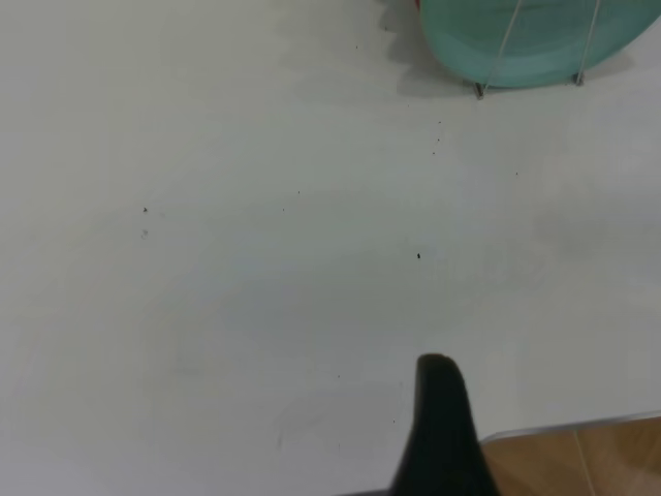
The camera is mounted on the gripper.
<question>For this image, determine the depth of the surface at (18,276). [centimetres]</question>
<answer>I'd estimate 44.0 centimetres.</answer>
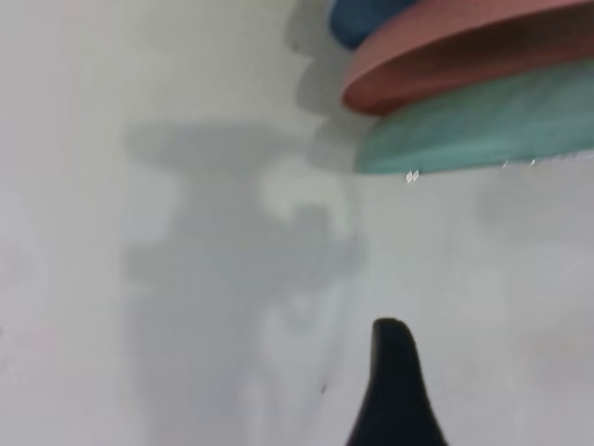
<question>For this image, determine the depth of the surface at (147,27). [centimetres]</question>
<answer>I'd estimate 32.6 centimetres.</answer>
